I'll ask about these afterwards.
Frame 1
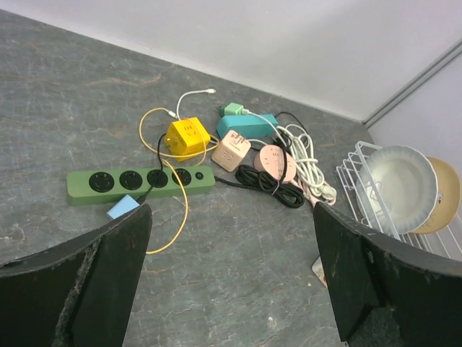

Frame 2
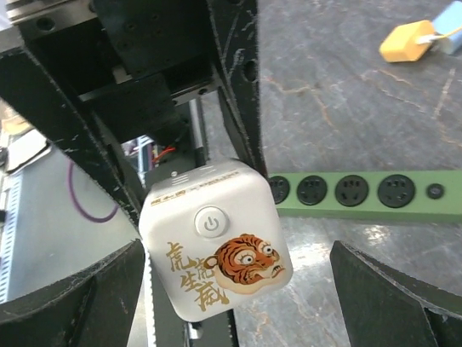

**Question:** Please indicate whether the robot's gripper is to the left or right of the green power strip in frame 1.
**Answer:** Right

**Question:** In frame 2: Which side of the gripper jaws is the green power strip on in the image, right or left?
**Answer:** Right

